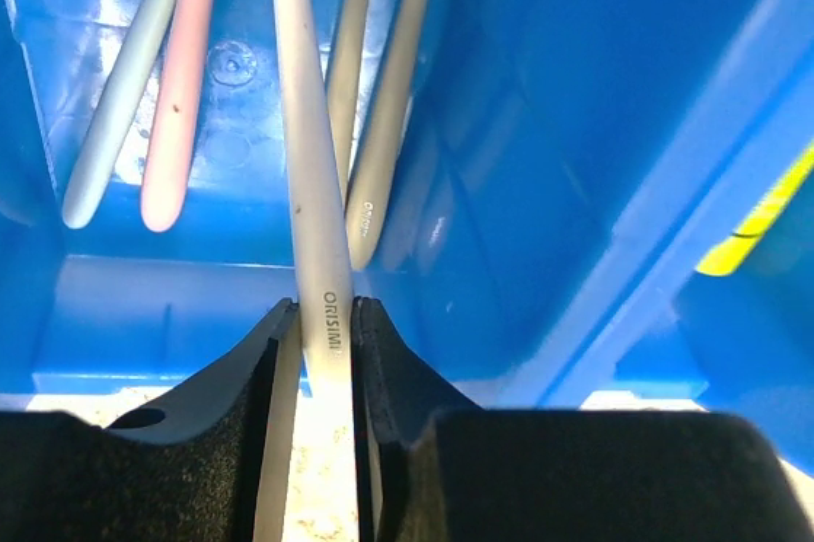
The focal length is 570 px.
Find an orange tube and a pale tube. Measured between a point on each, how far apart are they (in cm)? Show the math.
Orange tube: at (184, 63), depth ≈ 16.5 cm
Pale tube: at (123, 91), depth ≈ 17.7 cm
Gap across the image ≈ 2.3 cm
Depth gap = 17.7 − 16.5 = 1.2 cm
Straight-line distance = √(gap across the image² + depth gap²) = √(2.3² + 1.2²) = 2.6 cm
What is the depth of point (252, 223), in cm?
22.9
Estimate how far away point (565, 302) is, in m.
0.106
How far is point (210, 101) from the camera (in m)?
0.189
